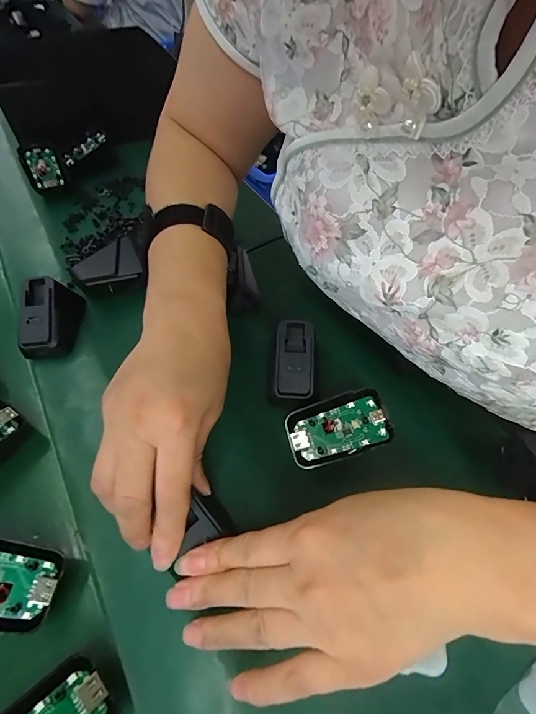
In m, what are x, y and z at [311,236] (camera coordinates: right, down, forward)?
(0.026, -0.072, 0.215)

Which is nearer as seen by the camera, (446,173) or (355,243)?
(446,173)

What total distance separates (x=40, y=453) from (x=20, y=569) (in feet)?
0.316

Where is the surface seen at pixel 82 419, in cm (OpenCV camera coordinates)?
(-14.8, 5.0, 28.8)

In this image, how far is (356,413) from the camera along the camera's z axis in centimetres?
25.5

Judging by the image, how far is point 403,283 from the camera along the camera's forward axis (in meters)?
0.180

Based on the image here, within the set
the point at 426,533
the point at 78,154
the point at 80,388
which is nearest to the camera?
the point at 426,533

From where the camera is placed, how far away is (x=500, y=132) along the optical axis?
0.446ft

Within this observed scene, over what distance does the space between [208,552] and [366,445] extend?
0.119 meters

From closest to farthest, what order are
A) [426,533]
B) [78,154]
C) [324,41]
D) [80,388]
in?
[426,533] < [324,41] < [80,388] < [78,154]

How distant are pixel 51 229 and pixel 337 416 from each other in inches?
15.17

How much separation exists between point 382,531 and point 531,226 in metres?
0.142

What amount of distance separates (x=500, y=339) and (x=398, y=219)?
0.077 metres

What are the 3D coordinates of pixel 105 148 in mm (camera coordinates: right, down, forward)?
(-207, -266, 460)

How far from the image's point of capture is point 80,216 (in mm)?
422

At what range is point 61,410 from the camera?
28.7 centimetres

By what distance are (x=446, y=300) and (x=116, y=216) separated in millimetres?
389

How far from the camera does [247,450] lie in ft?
0.912

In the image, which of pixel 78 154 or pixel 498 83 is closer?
pixel 498 83

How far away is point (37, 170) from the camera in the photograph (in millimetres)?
428

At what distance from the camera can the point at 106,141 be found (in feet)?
1.501

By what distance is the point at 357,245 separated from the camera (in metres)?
0.199

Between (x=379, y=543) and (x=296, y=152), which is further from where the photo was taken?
(x=296, y=152)
